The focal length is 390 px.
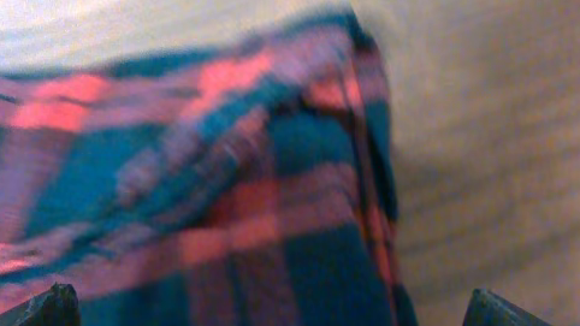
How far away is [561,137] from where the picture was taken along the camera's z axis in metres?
0.143

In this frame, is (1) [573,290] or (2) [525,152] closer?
(1) [573,290]

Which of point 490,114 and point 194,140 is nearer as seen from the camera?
point 194,140

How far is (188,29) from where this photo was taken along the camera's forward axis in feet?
0.686

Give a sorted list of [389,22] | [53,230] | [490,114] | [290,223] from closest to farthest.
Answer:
1. [290,223]
2. [53,230]
3. [490,114]
4. [389,22]

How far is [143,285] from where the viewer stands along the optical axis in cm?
11.2

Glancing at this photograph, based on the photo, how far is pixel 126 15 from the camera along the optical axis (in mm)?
226

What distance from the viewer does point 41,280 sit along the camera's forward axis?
0.408 ft

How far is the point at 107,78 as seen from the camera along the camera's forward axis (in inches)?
6.57

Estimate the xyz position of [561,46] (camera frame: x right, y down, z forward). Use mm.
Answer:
(105, -45, 157)

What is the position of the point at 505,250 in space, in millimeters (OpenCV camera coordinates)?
(72, 30, 133)

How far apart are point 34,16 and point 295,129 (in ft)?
0.723

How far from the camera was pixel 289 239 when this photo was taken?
106 mm

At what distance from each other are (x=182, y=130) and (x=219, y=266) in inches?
2.10

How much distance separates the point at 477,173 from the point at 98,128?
0.145 metres

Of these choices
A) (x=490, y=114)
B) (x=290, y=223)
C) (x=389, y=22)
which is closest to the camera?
(x=290, y=223)

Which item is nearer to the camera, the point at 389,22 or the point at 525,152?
the point at 525,152

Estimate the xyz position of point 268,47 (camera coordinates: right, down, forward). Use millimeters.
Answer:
(-8, -42, 144)

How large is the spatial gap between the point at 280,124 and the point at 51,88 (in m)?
0.110

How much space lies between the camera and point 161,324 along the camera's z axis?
10.4 cm

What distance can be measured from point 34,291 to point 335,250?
0.101 metres

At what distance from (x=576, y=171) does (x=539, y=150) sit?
0.013m

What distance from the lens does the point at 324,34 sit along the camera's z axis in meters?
0.133
